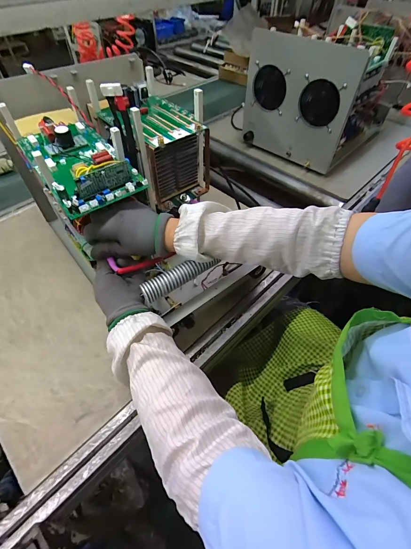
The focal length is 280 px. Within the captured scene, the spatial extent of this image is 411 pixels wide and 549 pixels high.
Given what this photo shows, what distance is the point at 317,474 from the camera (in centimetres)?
23.9

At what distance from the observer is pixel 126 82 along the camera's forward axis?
644mm

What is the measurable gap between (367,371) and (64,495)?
42.3 centimetres

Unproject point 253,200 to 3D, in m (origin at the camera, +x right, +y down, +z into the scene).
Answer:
(0.142, -0.220, 0.825)

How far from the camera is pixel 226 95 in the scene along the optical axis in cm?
124.3

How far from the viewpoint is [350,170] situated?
34.82 inches

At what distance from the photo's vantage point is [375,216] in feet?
1.066

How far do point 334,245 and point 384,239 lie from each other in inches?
2.20

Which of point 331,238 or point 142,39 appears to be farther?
point 142,39

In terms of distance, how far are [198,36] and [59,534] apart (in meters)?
2.488

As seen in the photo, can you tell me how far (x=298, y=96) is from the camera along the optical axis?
0.763 m

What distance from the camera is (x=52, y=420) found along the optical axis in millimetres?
433

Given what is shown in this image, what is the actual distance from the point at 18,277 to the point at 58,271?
0.078m

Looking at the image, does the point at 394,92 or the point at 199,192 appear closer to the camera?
the point at 199,192

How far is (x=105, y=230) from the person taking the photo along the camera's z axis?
0.410 metres

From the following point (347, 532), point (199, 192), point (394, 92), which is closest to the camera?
point (347, 532)

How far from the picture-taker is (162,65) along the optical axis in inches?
54.07

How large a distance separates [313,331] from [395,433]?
0.477 m

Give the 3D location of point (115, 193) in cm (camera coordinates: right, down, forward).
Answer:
(-12.8, -11.6, 39.6)

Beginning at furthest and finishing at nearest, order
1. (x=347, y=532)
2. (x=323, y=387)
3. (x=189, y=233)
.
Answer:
1. (x=189, y=233)
2. (x=323, y=387)
3. (x=347, y=532)

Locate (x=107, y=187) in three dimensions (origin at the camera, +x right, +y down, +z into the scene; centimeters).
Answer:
(-14.2, -12.6, 40.4)

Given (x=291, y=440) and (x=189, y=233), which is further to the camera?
(x=291, y=440)

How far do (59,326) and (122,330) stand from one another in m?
0.237
